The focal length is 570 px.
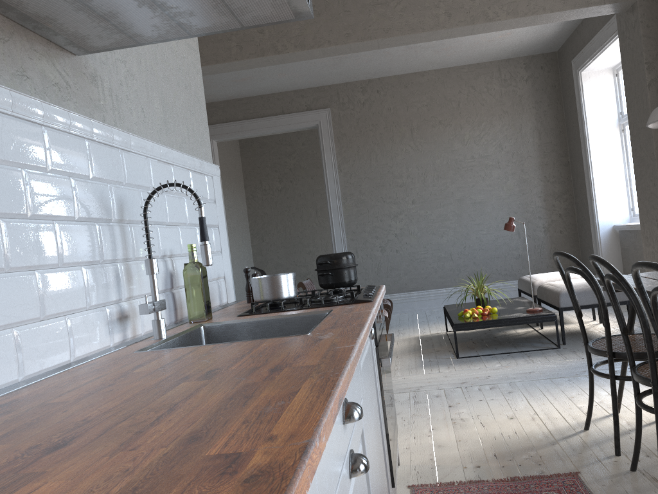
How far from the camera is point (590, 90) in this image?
22.4ft

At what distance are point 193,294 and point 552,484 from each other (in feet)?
5.28

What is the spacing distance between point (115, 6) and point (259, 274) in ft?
30.4

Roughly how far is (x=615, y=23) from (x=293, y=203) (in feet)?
20.5

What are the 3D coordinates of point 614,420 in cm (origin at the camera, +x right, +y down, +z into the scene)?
(116, 78, 254)

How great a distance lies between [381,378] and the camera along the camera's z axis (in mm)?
2004

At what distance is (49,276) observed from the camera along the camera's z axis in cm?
137

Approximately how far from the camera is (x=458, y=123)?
7822 millimetres

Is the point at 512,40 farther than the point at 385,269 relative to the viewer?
No

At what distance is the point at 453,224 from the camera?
7858 mm

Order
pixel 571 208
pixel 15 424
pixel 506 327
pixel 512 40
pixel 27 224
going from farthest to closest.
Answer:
pixel 571 208 > pixel 512 40 > pixel 506 327 > pixel 27 224 > pixel 15 424

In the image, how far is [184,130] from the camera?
2471mm

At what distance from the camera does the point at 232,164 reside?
999cm

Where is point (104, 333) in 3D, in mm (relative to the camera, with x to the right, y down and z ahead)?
(-690, 239, 1575)

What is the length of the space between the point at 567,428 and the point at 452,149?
543 cm

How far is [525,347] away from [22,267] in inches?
171

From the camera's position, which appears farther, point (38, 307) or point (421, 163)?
point (421, 163)

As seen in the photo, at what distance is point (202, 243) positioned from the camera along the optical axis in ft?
5.54

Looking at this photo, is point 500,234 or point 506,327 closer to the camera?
point 506,327

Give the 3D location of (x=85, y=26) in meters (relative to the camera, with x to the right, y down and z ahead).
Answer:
(-0.70, -0.57, 1.48)

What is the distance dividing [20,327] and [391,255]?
22.3ft

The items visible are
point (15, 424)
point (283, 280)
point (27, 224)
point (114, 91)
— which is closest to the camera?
point (15, 424)

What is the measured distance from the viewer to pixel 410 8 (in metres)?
4.85
